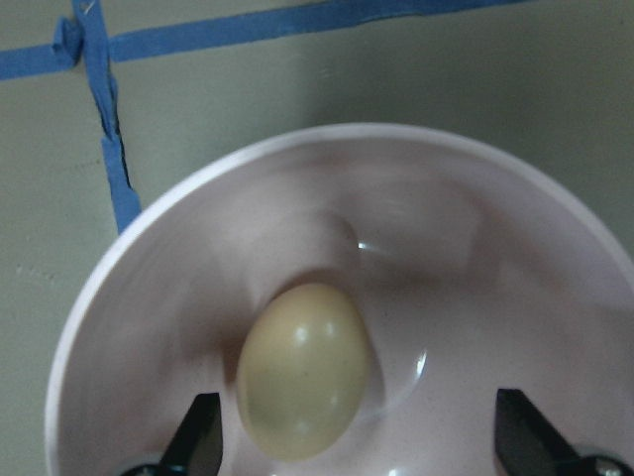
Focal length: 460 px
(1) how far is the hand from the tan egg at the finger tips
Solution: Measured from the fingertips, the tan egg is 28 mm away.
